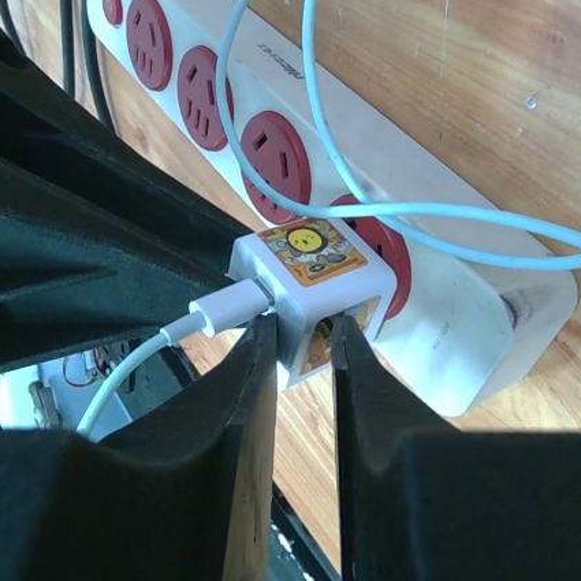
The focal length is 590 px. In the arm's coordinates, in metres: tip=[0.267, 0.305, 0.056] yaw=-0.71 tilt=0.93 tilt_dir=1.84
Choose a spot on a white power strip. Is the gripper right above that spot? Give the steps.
White power strip: at (462, 341)
Where the gripper would land: (311, 326)
Error right in the image ≈ 0.028 m
Error up in the image ≈ -0.002 m
Image right, in the arm's axes = (cos(yaw), sin(yaw)) = (cos(-0.71), sin(-0.71)) = (0.758, -0.652)
Image up, in the arm's axes = (-sin(yaw), cos(yaw)) = (0.652, 0.758)
Move = error right · image right + error up · image up = 0.028 · (0.758, -0.652) + (-0.002) · (0.652, 0.758) = (0.020, -0.020) m
New position = tip + move = (0.267, 0.305) + (0.020, -0.020) = (0.287, 0.285) m
Length of the move = √(0.020² + (-0.020)²) = 0.028 m
Lined up (within 0.02 m)? 0.028 ≥ 0.02, so no
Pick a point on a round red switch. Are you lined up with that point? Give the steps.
Round red switch: at (112, 3)
Where the gripper would land: (311, 326)
Error right in the image ≈ -0.163 m
Error up in the image ≈ 0.075 m
Image right, in the arm's axes = (cos(yaw), sin(yaw)) = (cos(-0.71), sin(-0.71)) = (0.758, -0.652)
Image up, in the arm's axes = (-sin(yaw), cos(yaw)) = (0.652, 0.758)
Move = error right · image right + error up · image up = -0.163 · (0.758, -0.652) + 0.075 · (0.652, 0.758) = (-0.075, 0.163) m
New position = tip + move = (0.267, 0.305) + (-0.075, 0.163) = (0.192, 0.468) m
Length of the move = √((-0.075)² + 0.163²) = 0.179 m
Lined up (within 0.02 m)? 0.179 ≥ 0.02, so no
